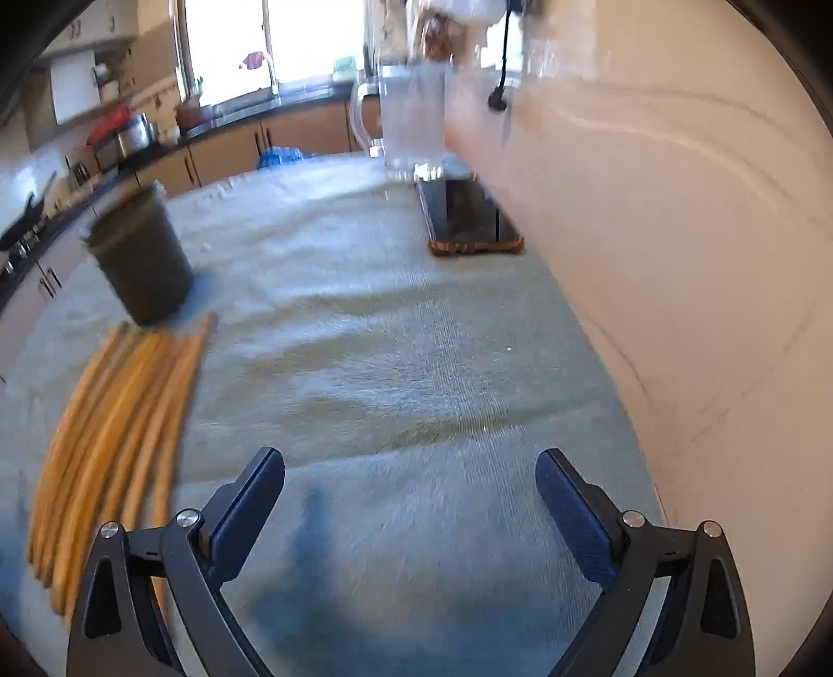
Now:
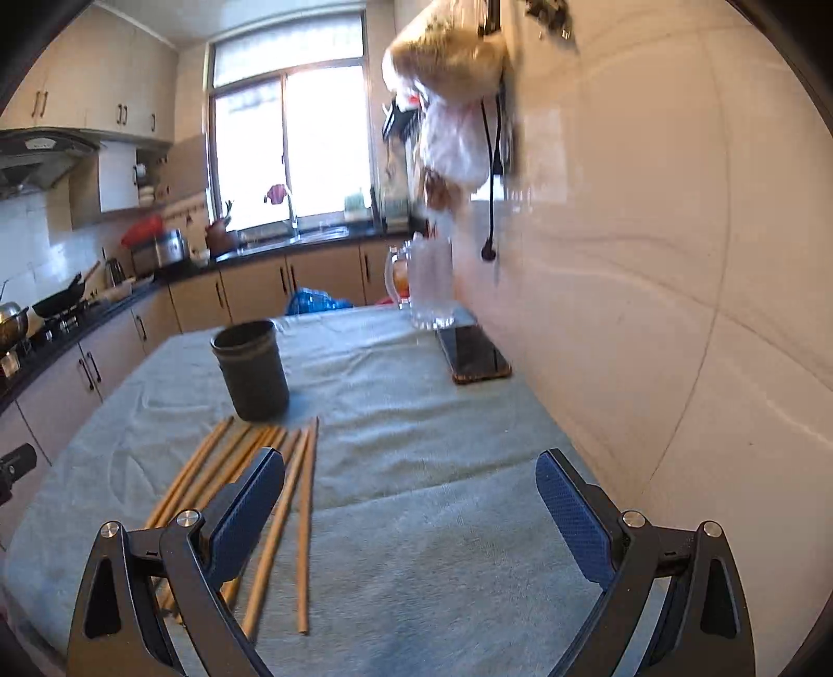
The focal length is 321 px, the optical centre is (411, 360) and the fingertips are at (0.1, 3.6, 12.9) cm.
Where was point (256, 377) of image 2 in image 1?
[134, 267]
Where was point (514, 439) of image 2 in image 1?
[519, 367]
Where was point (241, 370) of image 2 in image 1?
[112, 260]
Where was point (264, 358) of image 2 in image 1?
[142, 241]
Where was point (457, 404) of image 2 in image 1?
[432, 289]
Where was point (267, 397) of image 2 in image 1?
[158, 289]
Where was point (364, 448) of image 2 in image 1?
[262, 367]
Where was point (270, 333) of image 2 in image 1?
[146, 206]
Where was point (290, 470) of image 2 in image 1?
[161, 404]
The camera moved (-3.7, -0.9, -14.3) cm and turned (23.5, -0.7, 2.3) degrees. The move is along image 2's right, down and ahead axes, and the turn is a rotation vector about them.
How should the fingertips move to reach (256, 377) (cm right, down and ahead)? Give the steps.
In image 1: (134, 267)
Lens distortion: too large to triangulate
Estimated depth ≈ 32.2 cm
Right of the camera ≈ -16.9 cm
Down from the camera ≈ 1.9 cm
Offset = (right, down, depth) - fingertips = (-16.9, 1.9, 32.2) - (0.1, 3.6, 12.9) = (-17.0, -1.7, 19.3) cm
Between the fingers? no
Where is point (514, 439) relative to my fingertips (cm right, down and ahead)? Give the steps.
In image 1: (519, 367)
Lens distortion: too large to triangulate
Estimated depth ≈ 30.0 cm
Right of the camera ≈ 10.3 cm
Down from the camera ≈ 7.9 cm
Offset = (right, down, depth) - fingertips = (10.3, 7.9, 30.0) - (0.1, 3.6, 12.9) = (10.2, 4.3, 17.1) cm
Between the fingers? no
